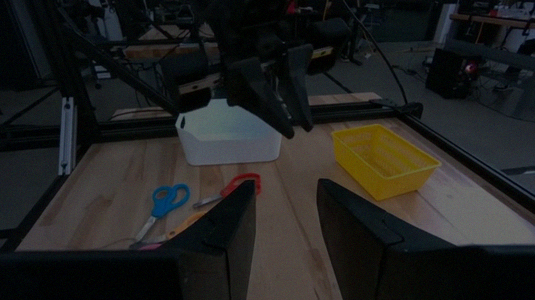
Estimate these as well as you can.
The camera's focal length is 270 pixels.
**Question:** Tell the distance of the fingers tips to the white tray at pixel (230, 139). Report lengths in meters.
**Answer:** approximately 0.379 meters

